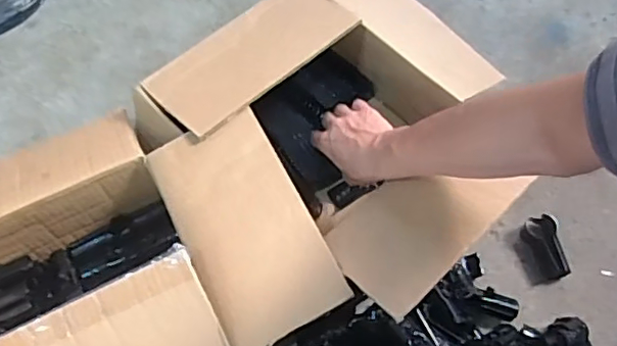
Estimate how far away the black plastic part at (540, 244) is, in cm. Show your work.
Edge pixels: (531, 217), (551, 283)
True size ~ 9.2 cm
Size in the image = sqrt((551 - 531)**2 + (283 - 217)**2) = 69 px
Focal length ~ 580 px
Depth = focal length * true size / size in the image = 580 * 9.2 / 69 = 77.3 cm
